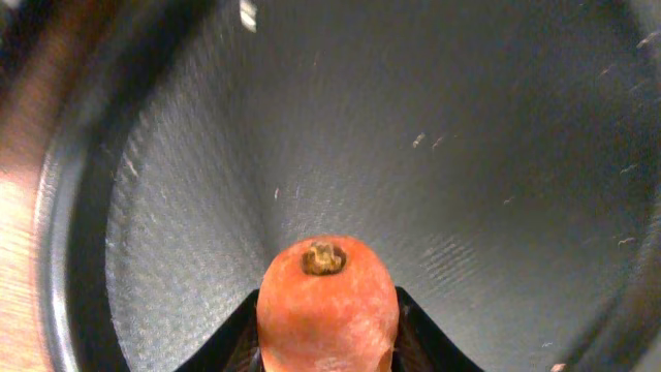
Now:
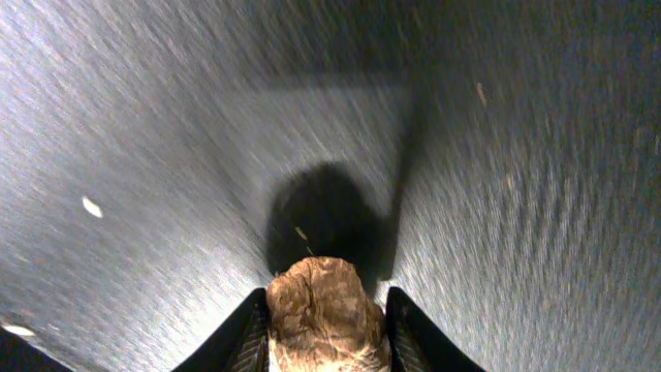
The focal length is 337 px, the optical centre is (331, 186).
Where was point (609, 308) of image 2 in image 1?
[509, 294]
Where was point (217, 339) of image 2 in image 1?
on the gripper
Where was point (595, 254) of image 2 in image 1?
[488, 265]
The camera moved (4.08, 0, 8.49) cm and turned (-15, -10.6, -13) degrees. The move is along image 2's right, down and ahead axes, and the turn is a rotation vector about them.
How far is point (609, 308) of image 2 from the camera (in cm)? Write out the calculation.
Match in image 1: (509, 294)
Lens distortion: small
Corrected for the turn = (509, 294) rotated by (15, 10.6, 13) degrees = (560, 255)
Parallax in y = 255 - 308 = -53 px
Pixels from centre = 255 - 186 = 69 px
Depth = (focal length · move down - pixels from centre · move ahead) / parallax = (337 · 0 - 69 · 8.49) / (-53) = (0 - 585.81) / (-53) = -585.81 / (-53) = 11.1 cm
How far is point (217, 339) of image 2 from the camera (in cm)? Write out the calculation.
Match in image 1: it moves with the camera, so can't triangulate
Depth ≈ 6.5 cm
